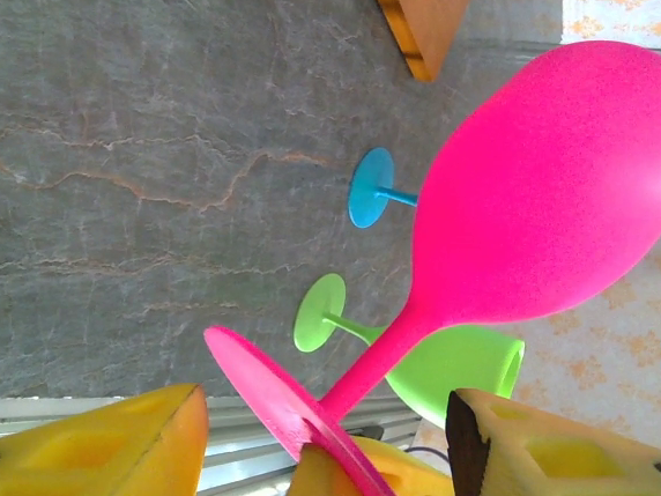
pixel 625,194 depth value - 5.2 inches
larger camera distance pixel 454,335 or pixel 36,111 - pixel 454,335
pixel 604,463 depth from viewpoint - 2.6 inches
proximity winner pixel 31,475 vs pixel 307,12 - pixel 31,475
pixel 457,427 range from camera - 3.4 inches
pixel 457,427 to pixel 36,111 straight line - 7.5 inches
